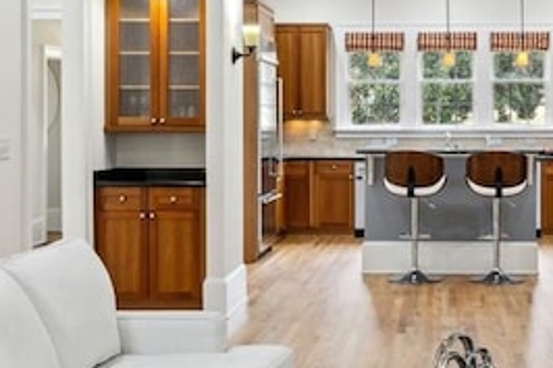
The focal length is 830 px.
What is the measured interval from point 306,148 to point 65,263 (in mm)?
7263

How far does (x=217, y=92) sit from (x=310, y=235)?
452 centimetres

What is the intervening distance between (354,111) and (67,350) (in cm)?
781

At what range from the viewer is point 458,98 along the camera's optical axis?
10.1 meters

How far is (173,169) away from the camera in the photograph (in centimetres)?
620

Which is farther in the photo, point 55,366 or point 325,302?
point 325,302

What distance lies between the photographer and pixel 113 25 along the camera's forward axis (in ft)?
20.1

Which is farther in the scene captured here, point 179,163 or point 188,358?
point 179,163

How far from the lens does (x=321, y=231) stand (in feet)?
32.8

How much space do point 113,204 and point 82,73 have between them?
0.92m

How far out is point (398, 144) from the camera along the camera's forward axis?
10.0 metres

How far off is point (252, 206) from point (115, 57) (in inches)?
89.4

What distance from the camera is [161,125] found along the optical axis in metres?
6.13

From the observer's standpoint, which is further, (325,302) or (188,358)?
(325,302)

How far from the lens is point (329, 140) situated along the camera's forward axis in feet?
33.5

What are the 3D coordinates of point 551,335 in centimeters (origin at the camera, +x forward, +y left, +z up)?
(496, -171, -94)

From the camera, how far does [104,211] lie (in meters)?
6.02

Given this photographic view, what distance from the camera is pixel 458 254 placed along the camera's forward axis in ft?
23.0

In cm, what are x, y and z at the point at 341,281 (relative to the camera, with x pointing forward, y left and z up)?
(695, -56, -82)

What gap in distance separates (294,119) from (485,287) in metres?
4.23

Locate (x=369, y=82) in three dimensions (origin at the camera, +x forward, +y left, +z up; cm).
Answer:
(1026, -117, 128)
